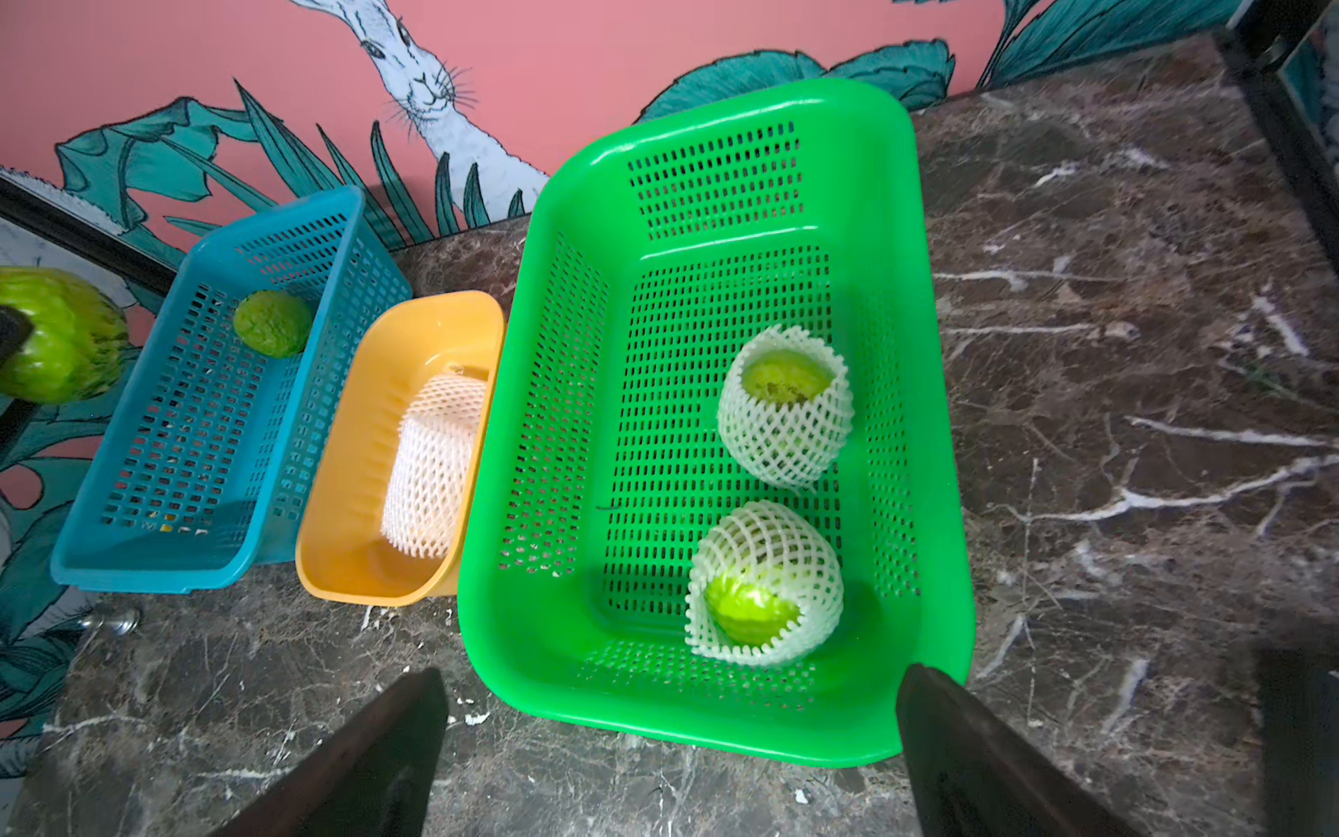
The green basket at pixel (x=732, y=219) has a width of 10.3 in.
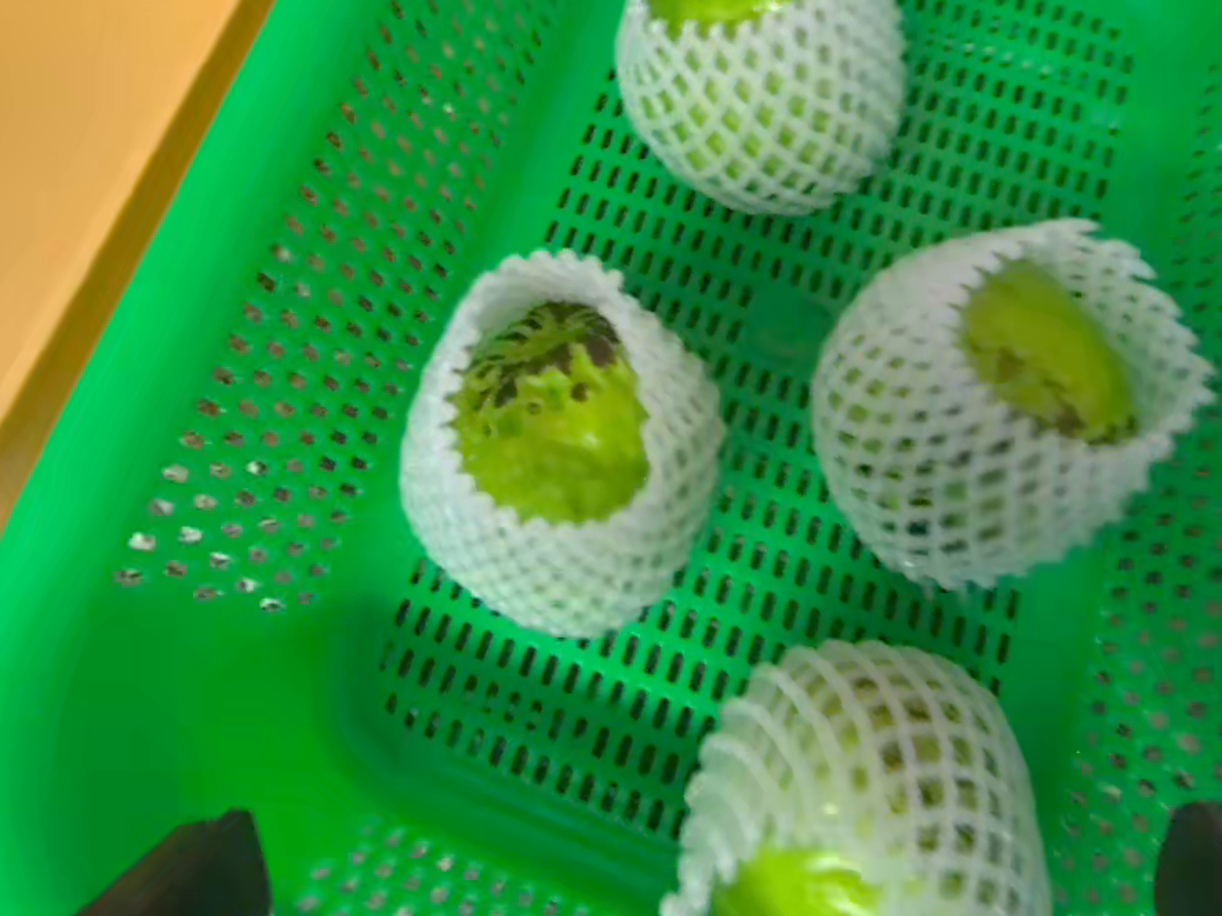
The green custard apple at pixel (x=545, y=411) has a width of 1.6 in.
